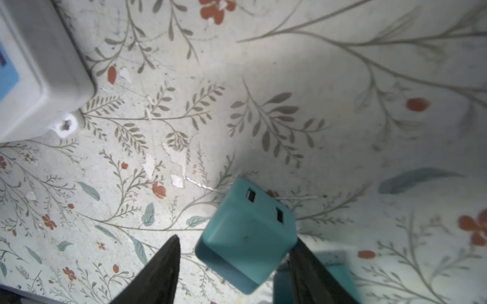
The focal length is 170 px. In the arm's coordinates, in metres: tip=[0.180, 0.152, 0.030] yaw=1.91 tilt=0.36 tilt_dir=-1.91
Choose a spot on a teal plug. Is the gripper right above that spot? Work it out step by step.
Teal plug: at (247, 231)
Spot straight below the gripper: (232, 245)
Offset right in the image ≈ 0.008 m
Offset up in the image ≈ 0.015 m
Image right, in the arm's axes = (cos(yaw), sin(yaw)) = (cos(1.91), sin(1.91)) = (-0.333, 0.943)
Image up, in the arm's axes = (-sin(yaw), cos(yaw)) = (-0.943, -0.333)
Move = offset right × image right + offset up × image up = 0.008 × (-0.333, 0.943) + 0.015 × (-0.943, -0.333) = (-0.017, 0.003) m
Goal = tip + move = (0.180, 0.152) + (-0.017, 0.003) = (0.163, 0.155) m
Length of the move = √((-0.017)² + 0.003²) = 0.017 m
Lined up (within 0.02 m)? 0.017 < 0.02, so yes
